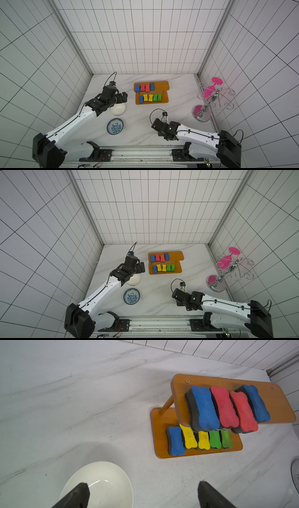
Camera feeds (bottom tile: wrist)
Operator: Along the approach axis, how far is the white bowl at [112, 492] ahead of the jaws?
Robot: Approx. 3.8 inches.
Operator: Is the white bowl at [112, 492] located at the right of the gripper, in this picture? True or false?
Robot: False
